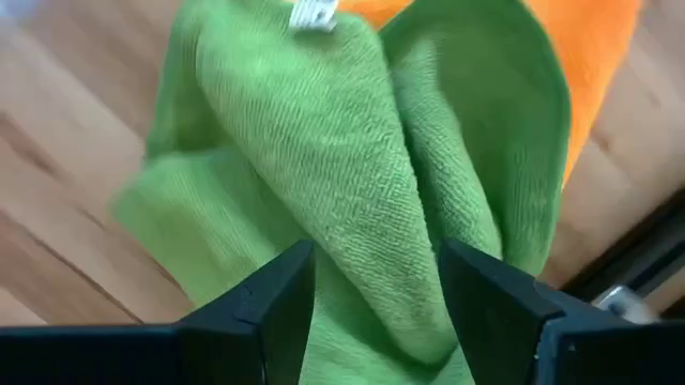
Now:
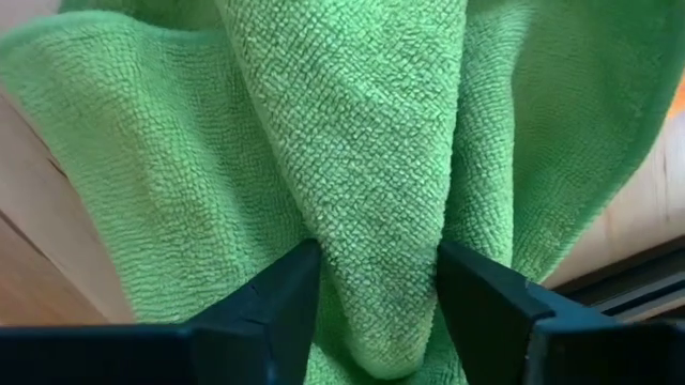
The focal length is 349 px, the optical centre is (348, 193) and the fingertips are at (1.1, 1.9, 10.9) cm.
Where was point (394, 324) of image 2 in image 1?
[409, 303]
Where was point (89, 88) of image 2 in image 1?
[167, 207]
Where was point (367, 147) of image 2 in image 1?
[341, 177]
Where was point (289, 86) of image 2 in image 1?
[278, 158]
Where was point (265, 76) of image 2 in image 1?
[263, 157]
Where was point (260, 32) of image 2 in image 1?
[252, 131]
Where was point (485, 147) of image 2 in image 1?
[433, 146]
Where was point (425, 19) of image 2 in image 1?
[354, 79]
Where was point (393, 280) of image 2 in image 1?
[395, 265]
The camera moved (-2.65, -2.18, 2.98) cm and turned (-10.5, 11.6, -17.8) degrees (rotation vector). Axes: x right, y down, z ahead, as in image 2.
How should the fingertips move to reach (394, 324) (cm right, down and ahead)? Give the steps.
Match in image 1: (409, 303)
Lens distortion: small
Corrected for the turn = (409, 303) rotated by (10.5, -11.6, 17.8) degrees = (313, 238)
Parallax in y = 238 - 324 = -86 px
Pixels from centre = 238 - 193 = 45 px
Depth = (focal length * move down - pixels from centre * move ahead) / parallax = (349 * (-2.18) - 45 * 2.98) / (-86) = (-760.82 - 134.1) / (-86) = -894.92 / (-86) = 10.4 cm
Right of the camera = (x - centre x) * depth / focal length = (394 - 348) * 10.4 / 349 = 1.4 cm
Down from the camera = (y - centre y) * depth / focal length = (324 - 193) * 10.4 / 349 = 3.9 cm
From the fingertips = (right, down, depth) - fingertips = (1.4, 3.9, 10.4) - (1.1, 1.9, 10.9) = (0.3, 2.0, -0.5) cm
Between the fingers? maybe
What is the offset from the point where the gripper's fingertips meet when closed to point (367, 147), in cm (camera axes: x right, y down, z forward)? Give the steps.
Match in image 1: (341, 177)
Lens distortion: small
Corrected for the turn = (341, 177) rotated by (10.5, -11.6, 17.8) degrees = (285, 99)
Parallax in x = 285 - 367 = -82 px
Pixels from centre = 285 - 348 = -63 px
Depth = (focal length * move right - pixels from centre * move ahead) / parallax = (349 * (-2.65) - (-63) * 2.98) / (-82) = (-924.85 - (-187.74)) / (-82) = -737.11 / (-82) = 9.0 cm
Right of the camera = (x - centre x) * depth / focal length = (367 - 348) * 9.0 / 349 = 0.5 cm
Down from the camera = (y - centre y) * depth / focal length = (147 - 193) * 9.0 / 349 = -1.2 cm
From the fingertips = (right, down, depth) - fingertips = (0.5, -1.2, 9.0) - (1.1, 1.9, 10.9) = (-0.6, -3.1, -1.9) cm
Between the fingers? no
